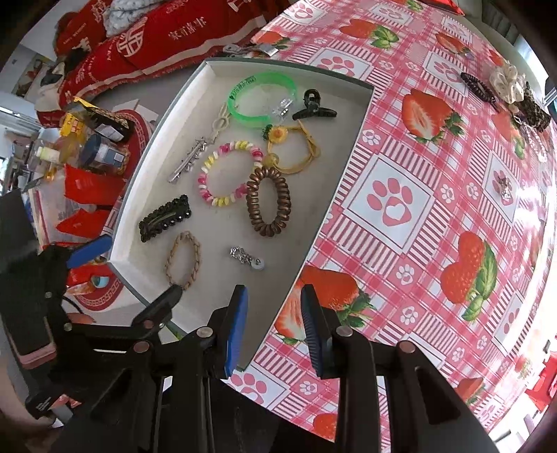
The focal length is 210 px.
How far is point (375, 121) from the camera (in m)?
0.180
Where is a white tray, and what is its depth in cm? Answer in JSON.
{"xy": [221, 228], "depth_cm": 20.5}
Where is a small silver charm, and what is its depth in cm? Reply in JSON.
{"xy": [236, 252], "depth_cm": 19.9}
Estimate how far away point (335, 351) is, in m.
0.073
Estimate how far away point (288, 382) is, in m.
0.189
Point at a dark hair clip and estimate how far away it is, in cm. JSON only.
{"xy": [177, 209], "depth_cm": 21.5}
